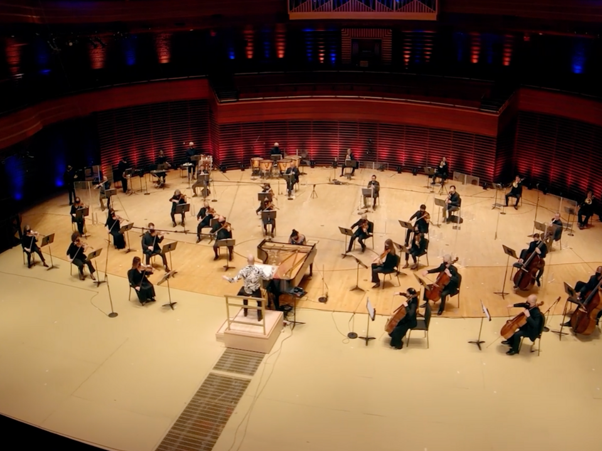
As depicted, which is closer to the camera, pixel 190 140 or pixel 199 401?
pixel 199 401

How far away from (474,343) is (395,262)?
2.65 metres

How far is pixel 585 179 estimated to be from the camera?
1824cm

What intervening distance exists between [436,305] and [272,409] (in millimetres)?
4436

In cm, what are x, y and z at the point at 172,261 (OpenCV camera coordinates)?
(-306, 85, 1490)

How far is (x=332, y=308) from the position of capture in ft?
41.0

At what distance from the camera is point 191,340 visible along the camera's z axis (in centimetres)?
1149

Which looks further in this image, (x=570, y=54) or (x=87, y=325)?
(x=570, y=54)

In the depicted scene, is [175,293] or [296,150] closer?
[175,293]

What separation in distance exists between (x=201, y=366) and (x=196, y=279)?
3.46 meters

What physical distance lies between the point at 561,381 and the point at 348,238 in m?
6.92

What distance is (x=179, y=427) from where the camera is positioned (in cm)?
929

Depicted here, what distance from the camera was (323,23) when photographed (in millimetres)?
21862

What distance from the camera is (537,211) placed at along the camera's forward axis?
707 inches

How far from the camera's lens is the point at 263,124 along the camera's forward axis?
22534mm

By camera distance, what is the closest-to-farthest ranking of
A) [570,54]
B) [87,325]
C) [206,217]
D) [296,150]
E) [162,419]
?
[162,419] → [87,325] → [206,217] → [570,54] → [296,150]

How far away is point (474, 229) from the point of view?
16.6m

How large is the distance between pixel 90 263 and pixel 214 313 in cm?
342

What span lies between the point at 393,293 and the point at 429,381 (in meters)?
3.25

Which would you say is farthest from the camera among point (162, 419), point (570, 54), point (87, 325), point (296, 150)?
point (296, 150)

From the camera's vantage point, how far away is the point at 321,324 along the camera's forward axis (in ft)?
39.0

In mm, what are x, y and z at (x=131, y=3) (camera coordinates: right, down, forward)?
(-5476, -7187, 20316)

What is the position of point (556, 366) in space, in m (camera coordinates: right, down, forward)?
(4.36, 2.41, 10.50)
